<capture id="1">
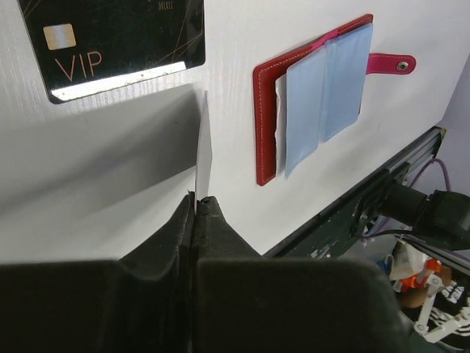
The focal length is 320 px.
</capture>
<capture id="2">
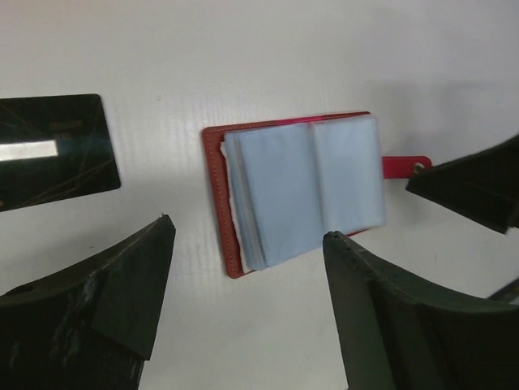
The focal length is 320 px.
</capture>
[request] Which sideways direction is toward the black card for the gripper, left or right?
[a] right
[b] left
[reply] b
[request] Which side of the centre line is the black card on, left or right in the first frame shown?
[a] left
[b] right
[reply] a
